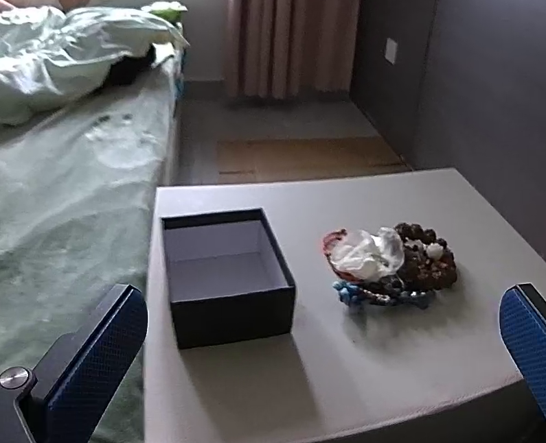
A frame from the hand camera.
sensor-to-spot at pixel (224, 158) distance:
1507 mm
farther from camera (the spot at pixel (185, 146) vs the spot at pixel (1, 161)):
the spot at pixel (185, 146)
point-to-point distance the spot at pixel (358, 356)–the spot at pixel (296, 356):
52 mm
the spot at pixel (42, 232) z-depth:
449 mm
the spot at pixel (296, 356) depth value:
344 mm
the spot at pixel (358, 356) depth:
344 mm
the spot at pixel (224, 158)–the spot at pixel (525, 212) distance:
1020 mm
